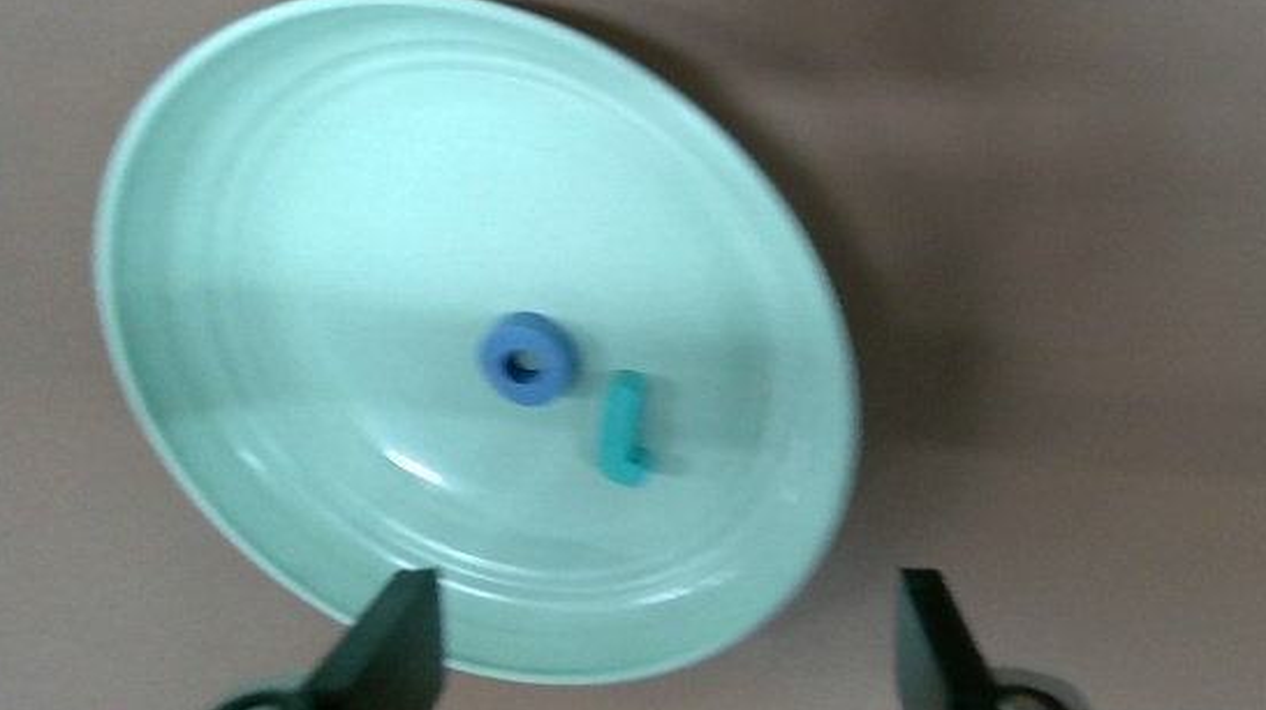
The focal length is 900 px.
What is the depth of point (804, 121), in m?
0.206
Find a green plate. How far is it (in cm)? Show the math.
Location: (366, 174)
Edges: (106, 183), (848, 482)
Size in pixels = √((848 − 106)² + (482 − 183)²) = 800 px
Actual size ≈ 19.3 cm
Distance = focal length × actual size ÷ size in pixels = 900 × 19.3 ÷ 800 = 21.7 cm
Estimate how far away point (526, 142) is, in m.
0.213
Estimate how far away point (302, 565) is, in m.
0.264
